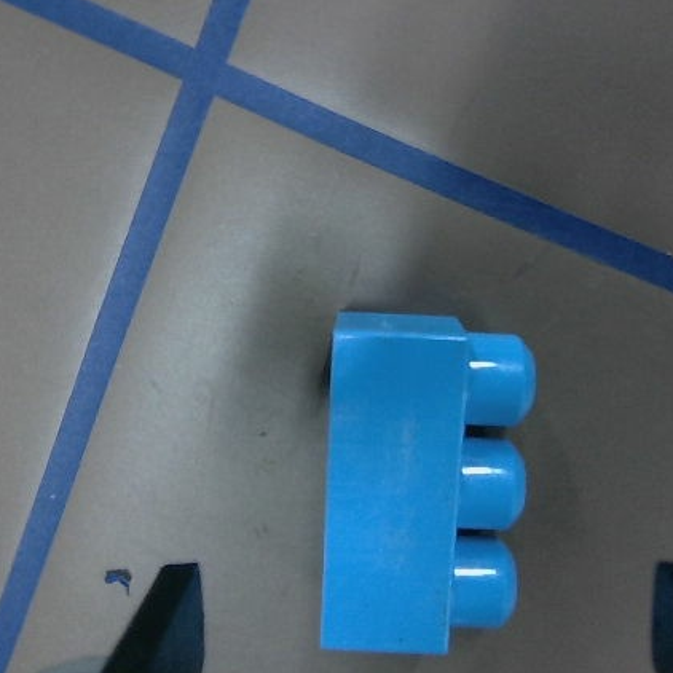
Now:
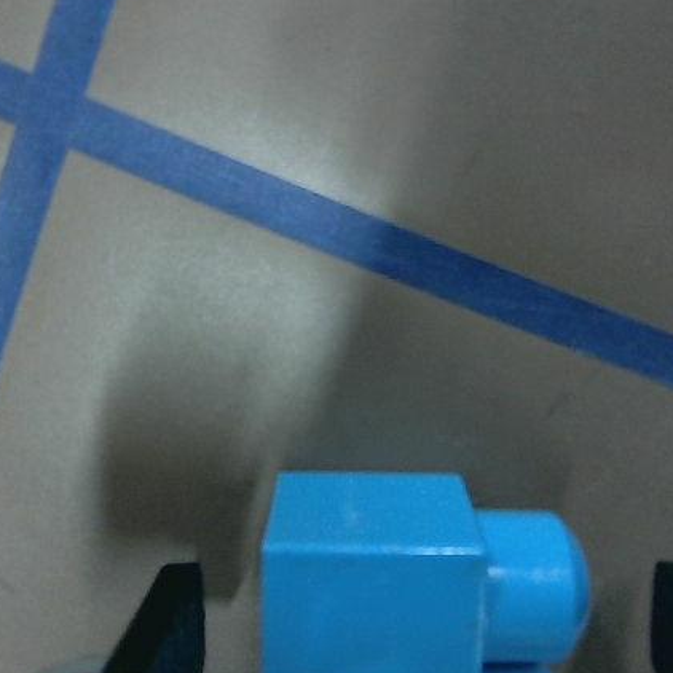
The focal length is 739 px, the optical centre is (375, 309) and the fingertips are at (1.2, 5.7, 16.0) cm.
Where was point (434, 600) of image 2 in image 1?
[435, 369]
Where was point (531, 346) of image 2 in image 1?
[505, 231]
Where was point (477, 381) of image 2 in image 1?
[469, 254]
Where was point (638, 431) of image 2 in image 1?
[573, 290]
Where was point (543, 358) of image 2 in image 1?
[511, 239]
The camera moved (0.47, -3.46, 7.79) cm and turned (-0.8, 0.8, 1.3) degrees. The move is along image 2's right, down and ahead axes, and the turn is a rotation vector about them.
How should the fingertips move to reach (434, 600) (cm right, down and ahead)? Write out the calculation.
Same point in image 1: (435, 369)
Lens distortion: small
Corrected for the turn = (435, 369) rotated by (0.8, -0.8, -1.3) degrees = (426, 357)
Disparity in y = 357 - 600 = -243 px
Pixels from centre = 357 - 309 = 48 px
Depth = (focal length · move down - pixels from centre · move ahead) / disparity = (739 · (-3.46) - 48 · 7.79) / (-243) = (-2556.94 - 373.92) / (-243) = -2930.86 / (-243) = 12.1 cm
Right of the camera = (x - centre x) · depth / focal length = (434 - 375) · 12.1 / 739 = 1.0 cm
Down from the camera = (y - centre y) · depth / focal length = (600 - 309) · 12.1 / 739 = 4.8 cm
From the fingertips = (right, down, depth) - fingertips = (1.0, 4.8, 12.1) - (1.2, 5.7, 16.0) = (-0.2, -0.9, -3.9) cm
Is that point where the fingertips would close? maybe
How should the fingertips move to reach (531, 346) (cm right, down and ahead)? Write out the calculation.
Same point in image 1: (505, 231)
Lens distortion: small
Corrected for the turn = (505, 231) rotated by (0.8, -0.8, -1.3) degrees = (493, 218)
Disparity in y = 218 - 346 = -128 px
Pixels from centre = 218 - 309 = -91 px
Depth = (focal length · move down - pixels from centre · move ahead) / disparity = (739 · (-3.46) - (-91) · 7.79) / (-128) = (-2556.94 - (-708.89)) / (-128) = -1848.05 / (-128) = 14.4 cm
Right of the camera = (x - centre x) · depth / focal length = (531 - 375) · 14.4 / 739 = 3.0 cm
Down from the camera = (y - centre y) · depth / focal length = (346 - 309) · 14.4 / 739 = 0.7 cm
From the fingertips = (right, down, depth) - fingertips = (3.0, 0.7, 14.4) - (1.2, 5.7, 16.0) = (1.8, -5.0, -1.6) cm
Is that point where the fingertips would close? no
